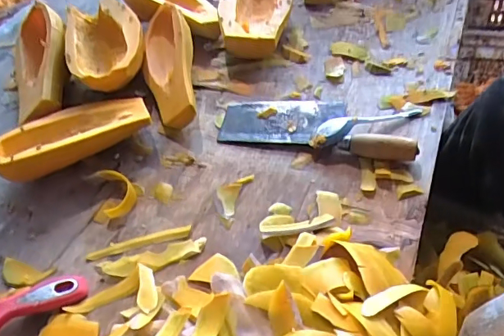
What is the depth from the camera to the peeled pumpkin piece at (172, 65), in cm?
67.1
